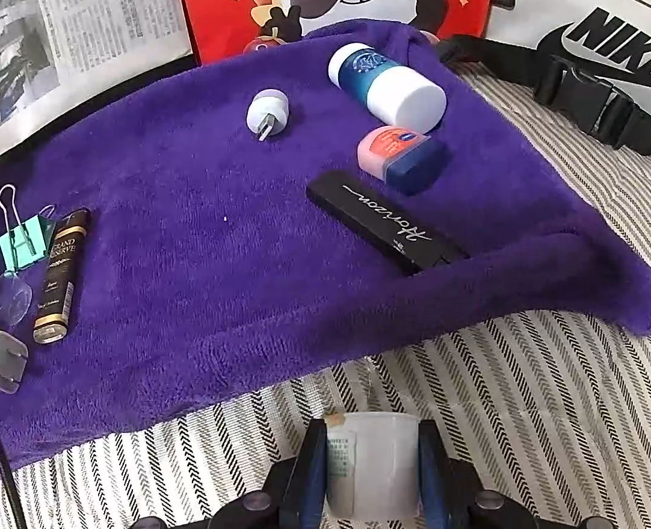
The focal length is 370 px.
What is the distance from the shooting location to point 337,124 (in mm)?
209

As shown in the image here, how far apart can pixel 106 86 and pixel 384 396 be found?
10.28 inches

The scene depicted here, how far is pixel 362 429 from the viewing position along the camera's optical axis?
0.307ft

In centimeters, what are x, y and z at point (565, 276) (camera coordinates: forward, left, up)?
(11.6, -8.8, -0.1)

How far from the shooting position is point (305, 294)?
0.146 meters

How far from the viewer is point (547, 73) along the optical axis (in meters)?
0.218

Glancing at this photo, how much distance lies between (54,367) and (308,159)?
166mm

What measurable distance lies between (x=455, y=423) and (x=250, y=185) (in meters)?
0.146

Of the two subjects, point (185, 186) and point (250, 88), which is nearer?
point (185, 186)

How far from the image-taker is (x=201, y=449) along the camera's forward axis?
11.8cm

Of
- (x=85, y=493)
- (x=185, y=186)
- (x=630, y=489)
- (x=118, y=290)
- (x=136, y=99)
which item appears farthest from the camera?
(x=136, y=99)

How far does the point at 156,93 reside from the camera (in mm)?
214

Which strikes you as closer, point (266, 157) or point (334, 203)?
point (334, 203)

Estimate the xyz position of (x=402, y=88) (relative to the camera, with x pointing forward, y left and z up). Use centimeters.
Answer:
(17.5, -3.6, 9.4)

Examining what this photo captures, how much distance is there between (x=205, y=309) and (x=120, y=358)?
0.044m

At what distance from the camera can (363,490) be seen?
3.30 inches

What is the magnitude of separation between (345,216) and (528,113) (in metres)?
0.182

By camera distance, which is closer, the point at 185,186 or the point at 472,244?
the point at 472,244

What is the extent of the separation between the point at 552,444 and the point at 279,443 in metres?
0.102

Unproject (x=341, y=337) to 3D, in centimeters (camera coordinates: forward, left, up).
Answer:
(10.7, -0.5, -2.1)

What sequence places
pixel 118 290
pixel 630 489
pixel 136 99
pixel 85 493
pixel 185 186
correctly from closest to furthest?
pixel 630 489
pixel 85 493
pixel 118 290
pixel 185 186
pixel 136 99

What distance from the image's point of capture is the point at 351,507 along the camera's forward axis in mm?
83

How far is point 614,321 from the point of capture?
128 mm
